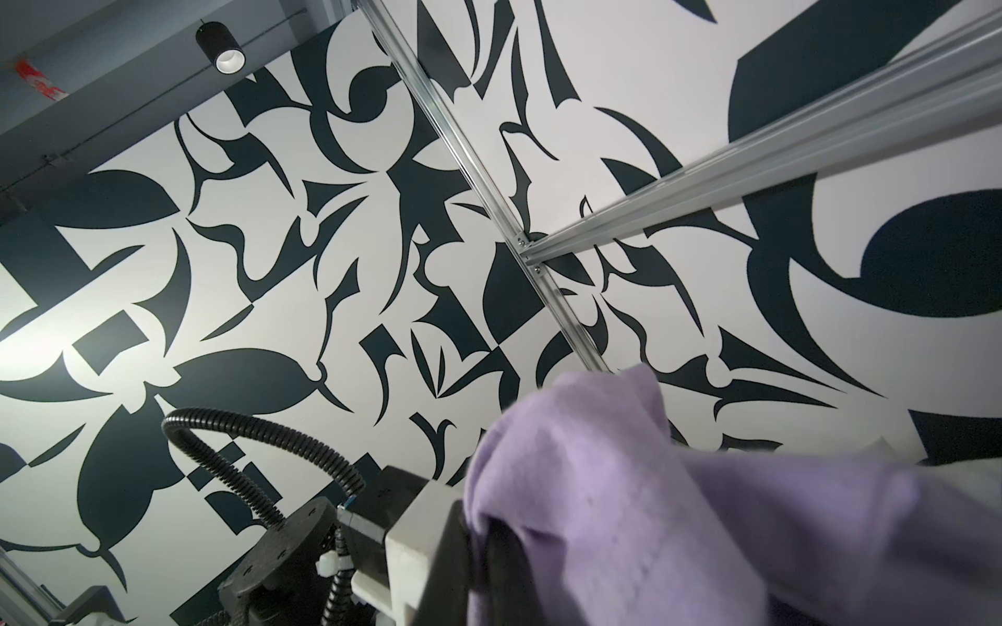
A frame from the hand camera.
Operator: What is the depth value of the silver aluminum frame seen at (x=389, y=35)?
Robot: 0.641 m
